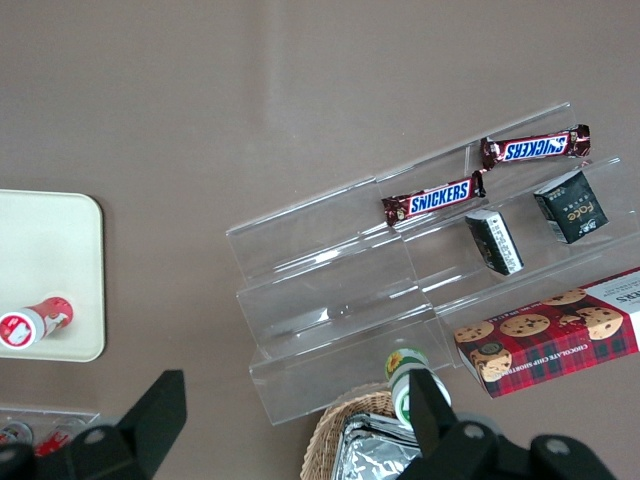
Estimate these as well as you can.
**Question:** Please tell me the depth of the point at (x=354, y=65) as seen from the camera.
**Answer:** The z-distance from the camera to the point at (x=354, y=65) is 54.6 cm.

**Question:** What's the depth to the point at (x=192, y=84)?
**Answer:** From where the picture was taken, the point at (x=192, y=84) is about 55.1 cm away.

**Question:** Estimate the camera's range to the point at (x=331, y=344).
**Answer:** The point at (x=331, y=344) lies at roughly 49.9 cm from the camera.

